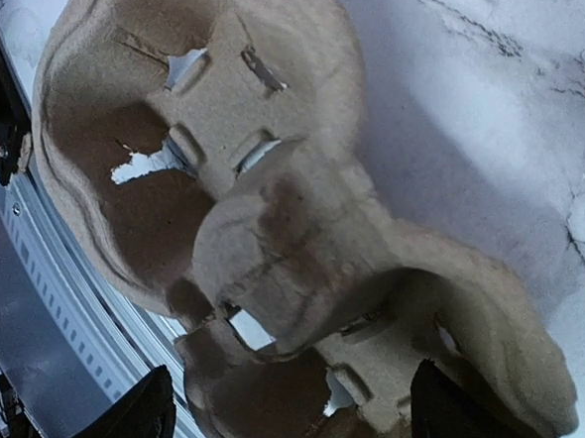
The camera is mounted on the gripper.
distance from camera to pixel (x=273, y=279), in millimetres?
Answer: Roughly 70 millimetres.
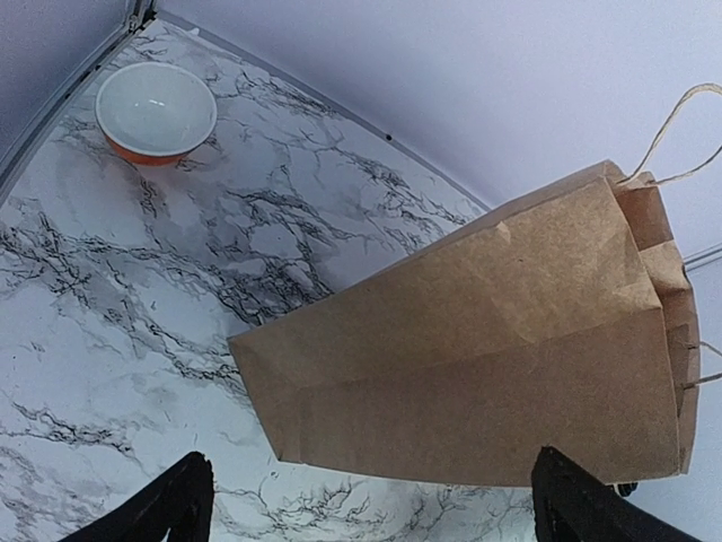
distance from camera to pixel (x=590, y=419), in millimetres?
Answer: Roughly 117 millimetres.
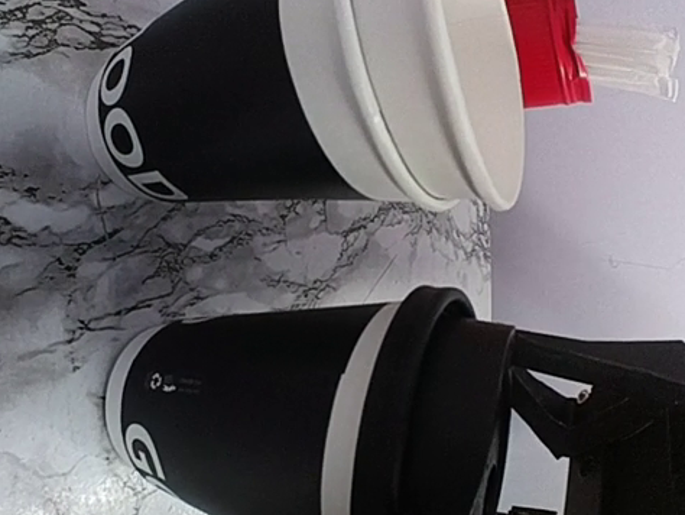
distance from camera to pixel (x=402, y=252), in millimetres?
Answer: Roughly 377 millimetres.
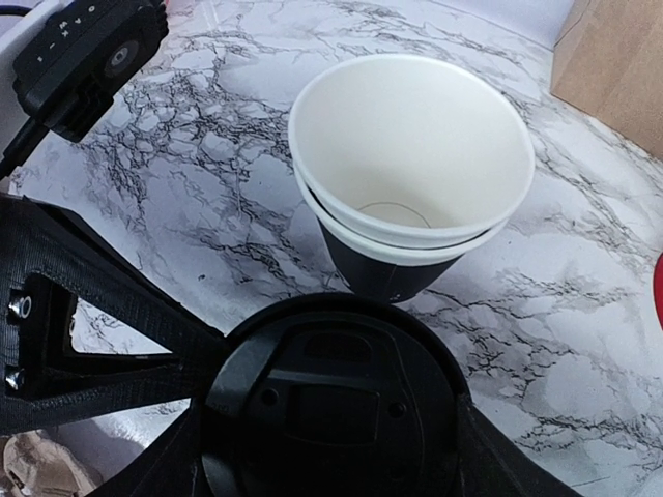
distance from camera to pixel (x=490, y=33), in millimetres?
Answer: Roughly 342 millimetres.
